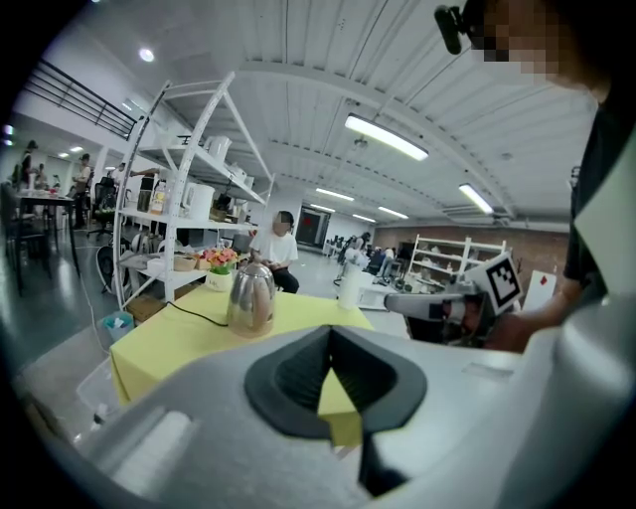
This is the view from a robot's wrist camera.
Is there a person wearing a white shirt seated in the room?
Yes, a person in a white shirt is seated in the room.

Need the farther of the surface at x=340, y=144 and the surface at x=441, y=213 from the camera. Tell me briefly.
I think the surface at x=441, y=213.

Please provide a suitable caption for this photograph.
A wrist-level view of a gripper facing a table with a yellow cover in a large, busy indoor workspace.

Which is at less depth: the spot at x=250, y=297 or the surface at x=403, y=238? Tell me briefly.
I'd say the spot at x=250, y=297.

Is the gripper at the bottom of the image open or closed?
It appears closed at the tips.

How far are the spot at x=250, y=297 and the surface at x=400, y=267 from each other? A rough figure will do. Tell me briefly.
That's roughly 5.7 m.

